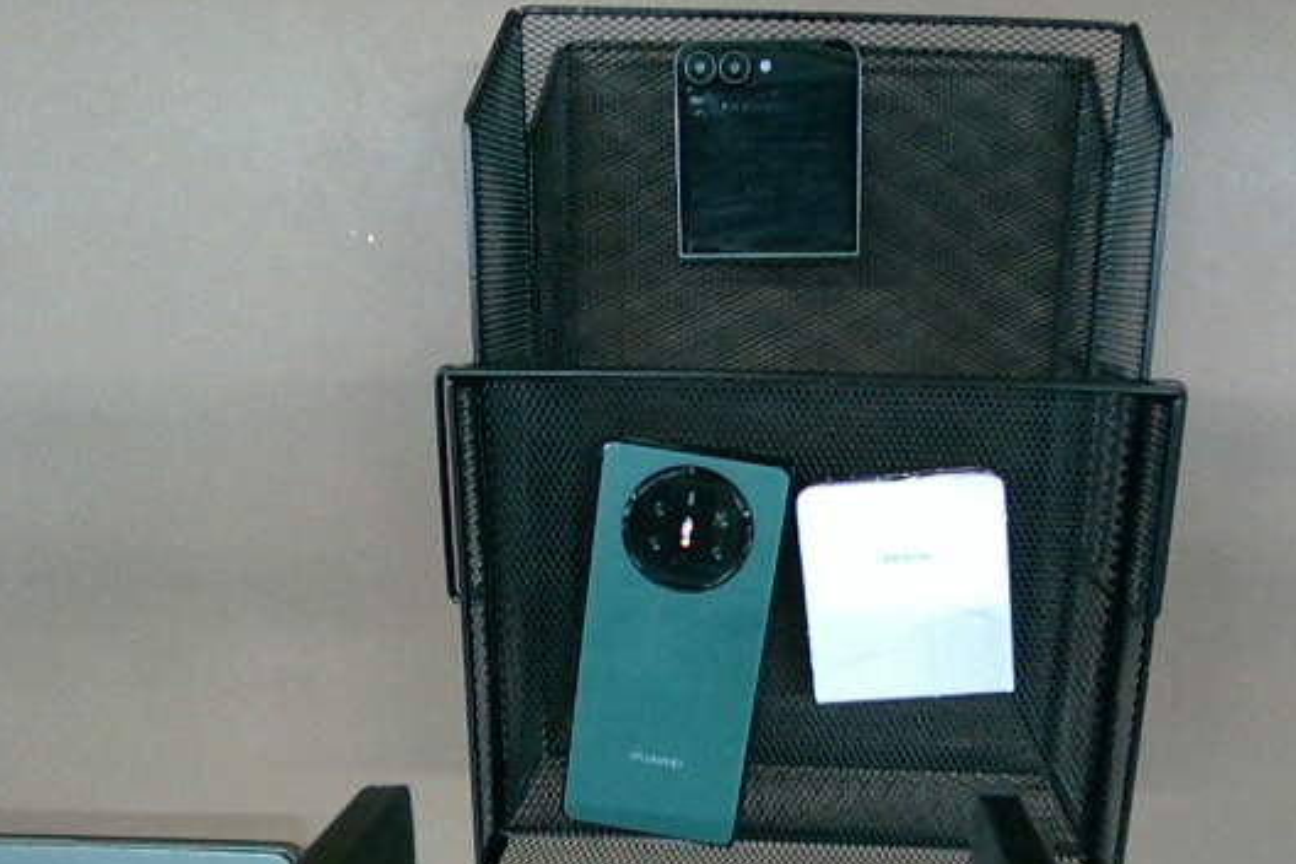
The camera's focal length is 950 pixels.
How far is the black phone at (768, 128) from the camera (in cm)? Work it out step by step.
Physical size: about 8.3 cm
Endpoints: (768, 42), (768, 256)
Size in pixels = 256 - 42 = 214 px
Depth = focal length * physical size / size in pixels = 950 * 8.3 / 214 = 36.8 cm
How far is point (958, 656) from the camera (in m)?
0.35
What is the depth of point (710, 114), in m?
0.37
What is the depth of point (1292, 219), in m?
0.45
